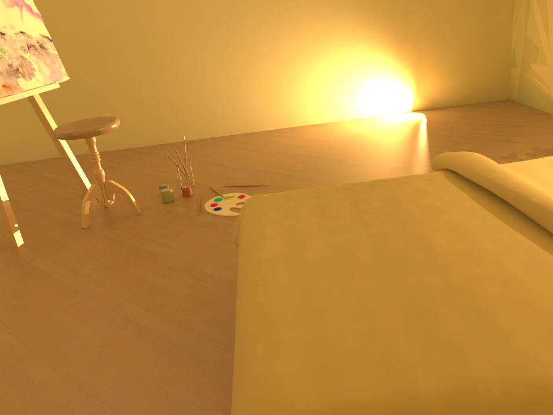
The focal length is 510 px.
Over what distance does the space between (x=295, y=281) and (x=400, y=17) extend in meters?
3.68

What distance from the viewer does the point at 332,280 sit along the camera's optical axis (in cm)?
120

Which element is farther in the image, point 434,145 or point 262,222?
point 434,145

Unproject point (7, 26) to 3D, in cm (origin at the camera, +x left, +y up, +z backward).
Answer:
(153, 103, -292)

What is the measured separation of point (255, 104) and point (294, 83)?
0.39 m

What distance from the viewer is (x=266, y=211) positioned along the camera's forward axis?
5.38ft

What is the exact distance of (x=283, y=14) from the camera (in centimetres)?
423

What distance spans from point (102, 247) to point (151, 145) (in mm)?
2115

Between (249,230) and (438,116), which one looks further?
(438,116)

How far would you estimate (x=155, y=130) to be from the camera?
14.8 feet

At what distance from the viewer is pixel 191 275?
2205mm

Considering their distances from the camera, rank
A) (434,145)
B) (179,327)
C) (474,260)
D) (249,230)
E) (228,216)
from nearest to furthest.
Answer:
(474,260)
(249,230)
(179,327)
(228,216)
(434,145)

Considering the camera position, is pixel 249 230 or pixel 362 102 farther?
pixel 362 102

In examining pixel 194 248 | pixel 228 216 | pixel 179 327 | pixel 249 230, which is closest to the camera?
pixel 249 230

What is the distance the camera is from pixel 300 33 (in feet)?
14.1

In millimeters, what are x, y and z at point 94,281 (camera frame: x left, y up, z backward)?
(799, -327, -2259)

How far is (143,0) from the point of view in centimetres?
413

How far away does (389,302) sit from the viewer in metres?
1.09

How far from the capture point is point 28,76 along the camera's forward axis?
2.99 m

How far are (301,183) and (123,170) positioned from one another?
1.54 meters

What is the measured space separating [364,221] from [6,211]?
2.08 meters

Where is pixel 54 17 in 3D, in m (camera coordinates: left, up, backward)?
(1.79, 1.53, -4.14)

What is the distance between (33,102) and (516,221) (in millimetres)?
2803
